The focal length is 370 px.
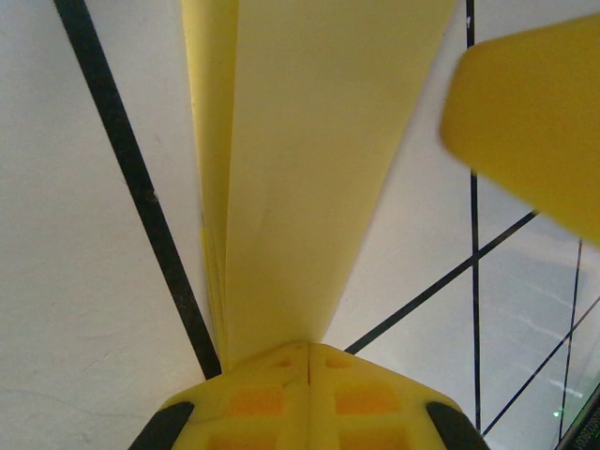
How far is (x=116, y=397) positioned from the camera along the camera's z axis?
0.069 m

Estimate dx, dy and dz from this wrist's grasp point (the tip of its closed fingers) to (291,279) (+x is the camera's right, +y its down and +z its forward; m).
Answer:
(-0.003, -0.022, -0.009)

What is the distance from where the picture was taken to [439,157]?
0.360ft

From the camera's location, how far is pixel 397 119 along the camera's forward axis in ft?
0.311

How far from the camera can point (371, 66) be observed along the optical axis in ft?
0.278

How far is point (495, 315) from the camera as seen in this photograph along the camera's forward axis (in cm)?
15.6

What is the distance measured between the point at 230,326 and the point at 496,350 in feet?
0.452

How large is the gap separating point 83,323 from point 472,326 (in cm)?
13.6

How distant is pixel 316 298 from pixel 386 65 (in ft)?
0.193

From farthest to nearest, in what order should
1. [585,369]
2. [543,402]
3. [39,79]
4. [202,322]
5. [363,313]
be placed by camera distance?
1. [585,369]
2. [543,402]
3. [363,313]
4. [202,322]
5. [39,79]

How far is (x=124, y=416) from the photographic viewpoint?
7.1 centimetres

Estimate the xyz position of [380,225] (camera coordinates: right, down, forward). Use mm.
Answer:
(22, 0, 101)

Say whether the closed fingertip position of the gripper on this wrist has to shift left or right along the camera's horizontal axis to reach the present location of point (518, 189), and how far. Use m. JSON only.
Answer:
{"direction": "right", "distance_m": 0.028}

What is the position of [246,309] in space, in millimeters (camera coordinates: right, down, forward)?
(-11, 18, 79)

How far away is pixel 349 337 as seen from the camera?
0.340ft

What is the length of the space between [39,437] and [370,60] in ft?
0.322

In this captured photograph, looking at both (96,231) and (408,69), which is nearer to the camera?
(96,231)

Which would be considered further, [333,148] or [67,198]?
[333,148]

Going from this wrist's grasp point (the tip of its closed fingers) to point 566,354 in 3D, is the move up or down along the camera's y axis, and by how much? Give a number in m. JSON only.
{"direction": "down", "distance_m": 0.045}

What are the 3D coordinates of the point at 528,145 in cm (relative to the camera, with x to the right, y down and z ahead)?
(3.0, -1.1, 4.8)

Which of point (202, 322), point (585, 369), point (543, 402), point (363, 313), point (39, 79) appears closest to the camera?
point (39, 79)

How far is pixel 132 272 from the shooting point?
6.6 centimetres

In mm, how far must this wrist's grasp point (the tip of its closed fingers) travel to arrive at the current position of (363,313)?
23

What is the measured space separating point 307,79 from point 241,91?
1.5cm

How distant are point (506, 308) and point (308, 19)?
0.483ft

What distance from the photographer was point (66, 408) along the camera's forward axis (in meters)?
0.064
